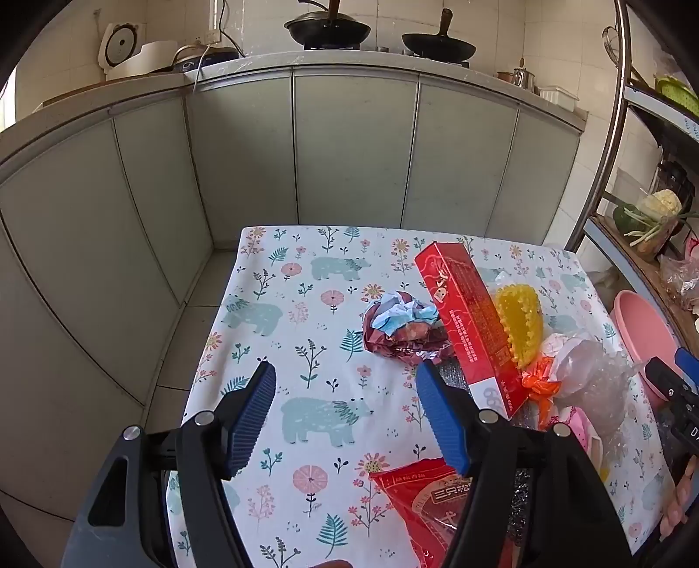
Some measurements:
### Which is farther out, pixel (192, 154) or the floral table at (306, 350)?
Pixel (192, 154) is farther.

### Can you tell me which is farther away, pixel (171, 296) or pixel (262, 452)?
It would be pixel (171, 296).

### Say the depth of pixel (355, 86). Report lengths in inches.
Depth: 25 inches.

